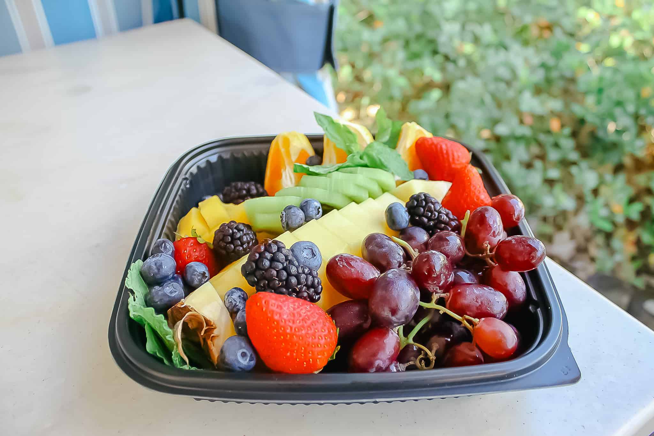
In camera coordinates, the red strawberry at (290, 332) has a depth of 255 millimetres.
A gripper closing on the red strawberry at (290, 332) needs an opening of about 32 millimetres.
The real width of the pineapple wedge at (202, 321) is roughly 33 millimetres.
